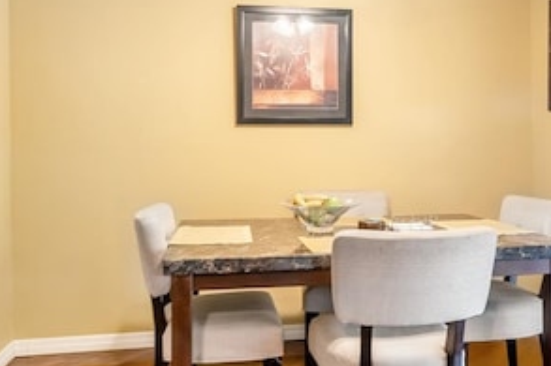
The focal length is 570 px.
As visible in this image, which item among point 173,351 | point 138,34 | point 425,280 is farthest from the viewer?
point 138,34

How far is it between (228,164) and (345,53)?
0.97 metres

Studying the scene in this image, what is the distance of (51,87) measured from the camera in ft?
10.8

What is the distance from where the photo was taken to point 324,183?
3.46m

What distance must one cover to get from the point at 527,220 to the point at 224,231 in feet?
4.55

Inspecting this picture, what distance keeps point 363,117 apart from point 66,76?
1745 millimetres

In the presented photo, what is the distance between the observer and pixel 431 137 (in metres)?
3.52

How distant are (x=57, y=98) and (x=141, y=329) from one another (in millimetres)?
1415

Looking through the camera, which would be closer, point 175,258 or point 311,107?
point 175,258

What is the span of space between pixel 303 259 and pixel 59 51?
6.96ft

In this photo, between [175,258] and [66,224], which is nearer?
[175,258]

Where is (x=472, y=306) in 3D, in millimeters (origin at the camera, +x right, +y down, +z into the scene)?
(636, 394, 1818)

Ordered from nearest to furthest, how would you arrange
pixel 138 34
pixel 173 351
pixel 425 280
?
pixel 425 280 → pixel 173 351 → pixel 138 34

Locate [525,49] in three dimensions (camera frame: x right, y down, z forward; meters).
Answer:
(1.63, -0.87, 3.53)

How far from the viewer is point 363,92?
3.46 m

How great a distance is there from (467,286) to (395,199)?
1.77m

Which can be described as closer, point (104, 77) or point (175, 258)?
point (175, 258)

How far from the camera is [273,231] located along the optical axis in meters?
2.45

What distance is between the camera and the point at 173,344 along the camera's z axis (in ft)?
6.68

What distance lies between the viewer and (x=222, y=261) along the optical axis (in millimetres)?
1928

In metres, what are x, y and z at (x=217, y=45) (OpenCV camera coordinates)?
(-0.34, -0.82, 3.35)

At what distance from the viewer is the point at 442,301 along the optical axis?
5.78 ft

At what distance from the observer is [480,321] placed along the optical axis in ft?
7.30
